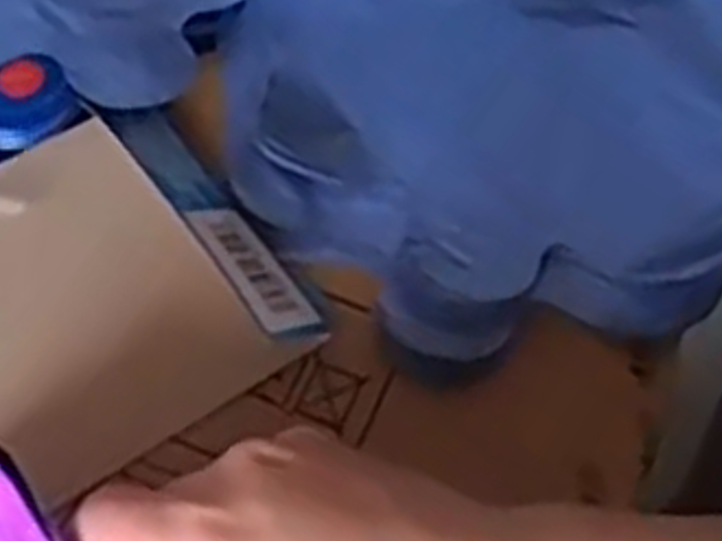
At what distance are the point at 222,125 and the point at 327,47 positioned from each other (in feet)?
0.155

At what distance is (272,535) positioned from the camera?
354 millimetres

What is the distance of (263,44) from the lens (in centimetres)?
51.7

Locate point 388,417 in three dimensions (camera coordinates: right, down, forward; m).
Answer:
(0.009, 0.045, 0.459)

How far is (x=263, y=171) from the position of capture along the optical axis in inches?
19.00

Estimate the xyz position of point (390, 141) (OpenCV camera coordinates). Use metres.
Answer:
(0.010, -0.044, 0.492)

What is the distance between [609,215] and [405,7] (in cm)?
11.2

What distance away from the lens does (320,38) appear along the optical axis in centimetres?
51.3

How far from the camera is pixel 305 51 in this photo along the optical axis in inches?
19.98

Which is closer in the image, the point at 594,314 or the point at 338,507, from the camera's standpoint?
the point at 338,507

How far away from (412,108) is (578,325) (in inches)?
3.72

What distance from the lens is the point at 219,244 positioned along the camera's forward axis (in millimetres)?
461

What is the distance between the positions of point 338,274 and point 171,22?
11.0 cm

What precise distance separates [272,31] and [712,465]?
475mm

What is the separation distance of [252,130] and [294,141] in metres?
0.015

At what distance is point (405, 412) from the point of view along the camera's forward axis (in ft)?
1.510

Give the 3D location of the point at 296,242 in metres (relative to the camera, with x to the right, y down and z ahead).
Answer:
(-0.021, -0.010, 0.481)

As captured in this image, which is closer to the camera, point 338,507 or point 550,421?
point 338,507

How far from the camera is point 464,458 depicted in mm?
456

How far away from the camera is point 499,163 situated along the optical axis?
0.489 m
